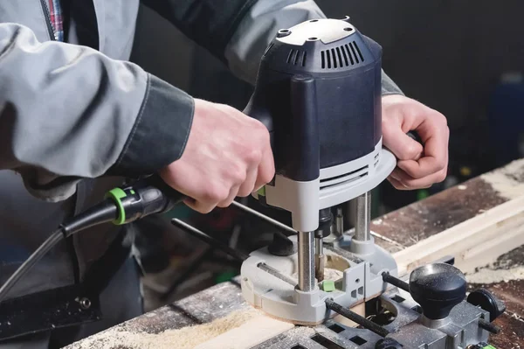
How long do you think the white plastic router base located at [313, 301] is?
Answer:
I'd guess 0.142 metres.
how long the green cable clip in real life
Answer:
around 0.029 metres
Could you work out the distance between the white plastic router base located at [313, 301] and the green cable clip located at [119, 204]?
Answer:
Somewhere around 0.213 metres.
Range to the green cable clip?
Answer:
Around 0.876 metres.
